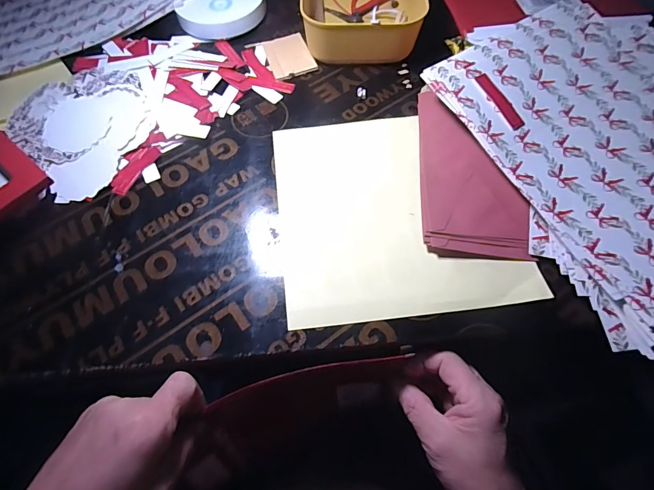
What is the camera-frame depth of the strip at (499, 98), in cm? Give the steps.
Edges: (478, 75), (521, 127)
Real span across the line of sight ≈ 6.1 cm
Span in pixels = √((521 - 478)² + (127 - 75)²) = 67 px
Focal length ≈ 370 px
Distance = focal length · real span / span in pixels = 370 · 6.1 / 67 = 33.7 cm
